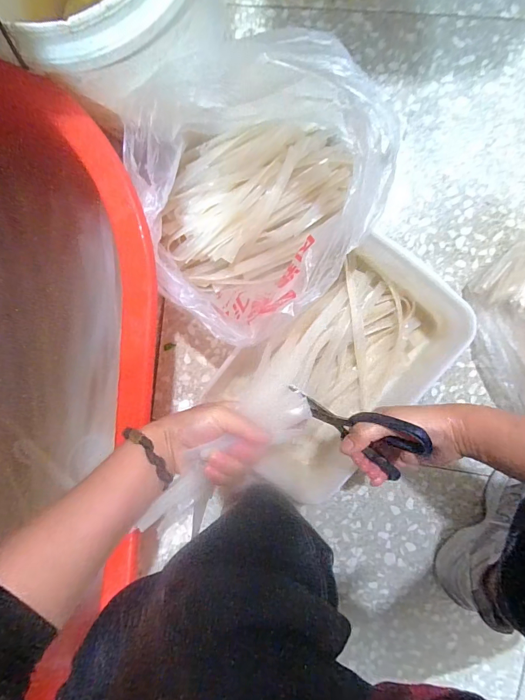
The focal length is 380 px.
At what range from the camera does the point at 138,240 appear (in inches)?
15.15

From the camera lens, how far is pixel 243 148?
0.506 m

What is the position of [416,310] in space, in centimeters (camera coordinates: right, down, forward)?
(21.5, -5.5, 53.5)

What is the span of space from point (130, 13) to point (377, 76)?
35.3cm

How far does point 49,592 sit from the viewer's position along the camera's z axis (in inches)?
11.20

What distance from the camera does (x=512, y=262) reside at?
1.585 ft

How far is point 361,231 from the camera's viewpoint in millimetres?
397

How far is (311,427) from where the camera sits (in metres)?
0.559

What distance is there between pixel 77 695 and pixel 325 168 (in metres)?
0.557

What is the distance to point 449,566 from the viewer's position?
538mm

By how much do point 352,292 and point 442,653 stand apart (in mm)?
559

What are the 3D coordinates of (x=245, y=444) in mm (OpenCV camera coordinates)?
(-17, 94, 382)

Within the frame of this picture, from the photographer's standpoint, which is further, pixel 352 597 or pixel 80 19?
pixel 352 597

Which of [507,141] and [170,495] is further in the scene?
[507,141]

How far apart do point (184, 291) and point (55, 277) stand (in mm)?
240

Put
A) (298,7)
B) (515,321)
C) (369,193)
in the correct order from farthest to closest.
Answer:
(298,7) > (515,321) > (369,193)

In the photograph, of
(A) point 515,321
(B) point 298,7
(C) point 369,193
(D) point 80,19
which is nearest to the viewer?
(D) point 80,19

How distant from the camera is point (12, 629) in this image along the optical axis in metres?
0.268

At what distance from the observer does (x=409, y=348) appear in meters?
0.535

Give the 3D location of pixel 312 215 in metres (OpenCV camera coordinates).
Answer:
(0.064, -0.172, 0.491)

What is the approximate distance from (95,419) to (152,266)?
274 mm

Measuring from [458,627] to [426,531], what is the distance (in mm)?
153
